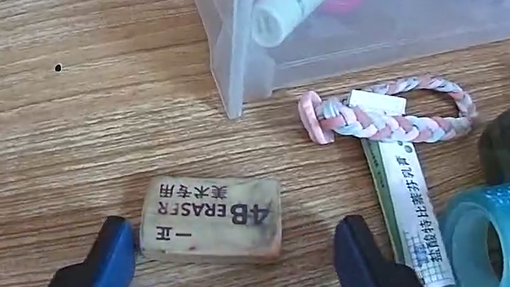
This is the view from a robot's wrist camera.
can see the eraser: Y.
